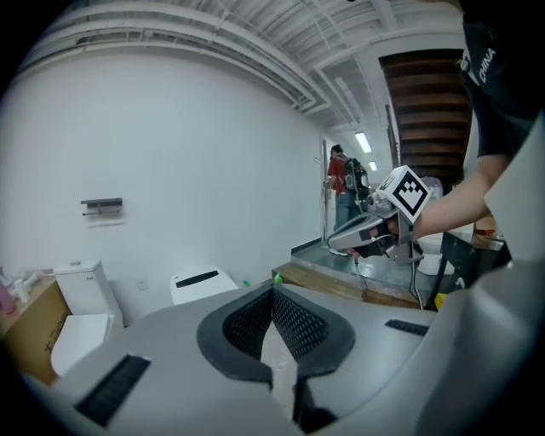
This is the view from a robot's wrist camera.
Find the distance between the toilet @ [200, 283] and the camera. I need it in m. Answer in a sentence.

The camera is separated from the toilet @ [200, 283] by 0.737 m.

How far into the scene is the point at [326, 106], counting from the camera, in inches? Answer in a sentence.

Seen from the camera, the point at [326, 106] lies at a depth of 58.4 in.

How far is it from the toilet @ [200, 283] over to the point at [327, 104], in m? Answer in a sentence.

A string stretched from the toilet @ [200, 283] to the point at [327, 104] would measure 2.584 m.

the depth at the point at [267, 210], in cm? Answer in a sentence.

In camera coordinates, the point at [267, 210] has a depth of 142.4 cm.

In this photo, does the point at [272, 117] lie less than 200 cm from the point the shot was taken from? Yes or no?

Yes.

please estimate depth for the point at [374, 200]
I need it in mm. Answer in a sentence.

In this image, the depth of the point at [374, 200] is roughly 211 mm.

